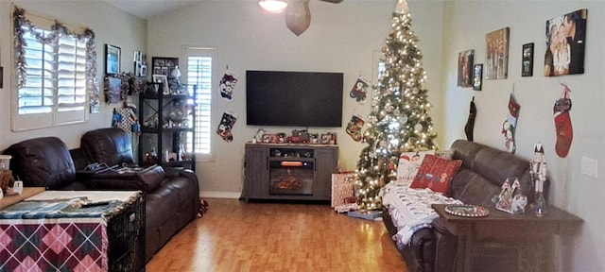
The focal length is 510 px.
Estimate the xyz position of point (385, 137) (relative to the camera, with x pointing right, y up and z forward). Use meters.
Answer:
(1.02, -0.02, 6.26)

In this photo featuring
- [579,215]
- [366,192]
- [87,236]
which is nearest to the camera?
[87,236]

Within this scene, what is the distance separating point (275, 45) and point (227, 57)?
2.32 ft

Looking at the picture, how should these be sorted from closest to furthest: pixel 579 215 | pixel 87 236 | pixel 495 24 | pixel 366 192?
pixel 87 236 < pixel 579 215 < pixel 495 24 < pixel 366 192

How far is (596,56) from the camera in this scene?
3309mm

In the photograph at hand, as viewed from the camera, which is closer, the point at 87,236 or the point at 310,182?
the point at 87,236

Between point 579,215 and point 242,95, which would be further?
point 242,95

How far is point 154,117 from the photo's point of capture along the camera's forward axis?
7.12 m

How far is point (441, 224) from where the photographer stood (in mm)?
3838

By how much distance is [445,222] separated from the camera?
348 cm

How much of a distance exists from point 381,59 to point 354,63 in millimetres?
380

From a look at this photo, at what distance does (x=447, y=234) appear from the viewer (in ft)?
12.5

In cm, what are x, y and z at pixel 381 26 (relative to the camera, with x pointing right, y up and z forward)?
(111, 154, 718)

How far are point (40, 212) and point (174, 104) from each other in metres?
4.36

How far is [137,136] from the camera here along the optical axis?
6887 millimetres

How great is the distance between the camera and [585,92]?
11.2 feet

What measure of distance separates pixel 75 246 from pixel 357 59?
5053 millimetres

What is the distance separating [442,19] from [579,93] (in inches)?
155

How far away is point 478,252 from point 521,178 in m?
0.67

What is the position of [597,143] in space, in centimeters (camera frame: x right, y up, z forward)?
(188, -5, 324)

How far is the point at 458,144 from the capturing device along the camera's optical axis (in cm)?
559

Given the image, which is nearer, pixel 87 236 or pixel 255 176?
pixel 87 236

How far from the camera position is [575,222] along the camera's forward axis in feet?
11.2
